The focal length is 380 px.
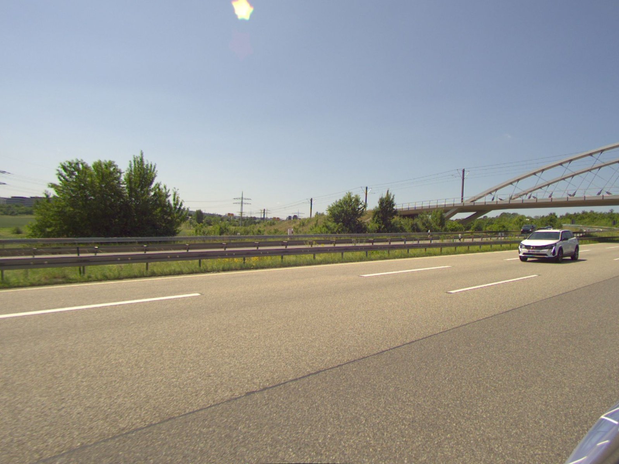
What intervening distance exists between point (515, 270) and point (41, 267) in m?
16.2

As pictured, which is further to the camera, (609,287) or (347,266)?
(347,266)

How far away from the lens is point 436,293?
9277 millimetres

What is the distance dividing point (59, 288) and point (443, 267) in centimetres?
1346

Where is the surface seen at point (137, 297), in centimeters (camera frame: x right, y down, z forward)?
(-396, 145, 881)

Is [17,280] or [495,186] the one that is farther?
[495,186]

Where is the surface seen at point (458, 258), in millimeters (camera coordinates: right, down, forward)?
(8299, 1405, 21470)

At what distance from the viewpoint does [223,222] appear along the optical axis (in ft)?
120

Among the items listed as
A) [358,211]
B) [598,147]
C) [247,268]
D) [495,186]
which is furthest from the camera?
[495,186]

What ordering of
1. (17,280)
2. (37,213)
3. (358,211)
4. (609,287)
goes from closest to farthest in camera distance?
(609,287) → (17,280) → (37,213) → (358,211)

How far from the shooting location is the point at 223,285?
10.9 metres

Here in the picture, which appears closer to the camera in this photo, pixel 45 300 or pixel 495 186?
pixel 45 300

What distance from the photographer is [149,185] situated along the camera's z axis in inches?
1220

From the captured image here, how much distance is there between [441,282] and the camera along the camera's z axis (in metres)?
11.4

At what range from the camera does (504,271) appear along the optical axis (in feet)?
47.1

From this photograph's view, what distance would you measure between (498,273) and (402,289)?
588 centimetres

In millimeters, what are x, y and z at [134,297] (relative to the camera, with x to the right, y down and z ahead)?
(-3995, 1442, 8757)

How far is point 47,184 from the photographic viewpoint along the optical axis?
28003 mm

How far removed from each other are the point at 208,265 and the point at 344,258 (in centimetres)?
689

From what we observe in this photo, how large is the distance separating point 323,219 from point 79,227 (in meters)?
25.6

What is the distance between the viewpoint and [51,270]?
39.3 feet

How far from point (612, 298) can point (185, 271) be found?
12.4m

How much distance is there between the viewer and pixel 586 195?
56.1 m
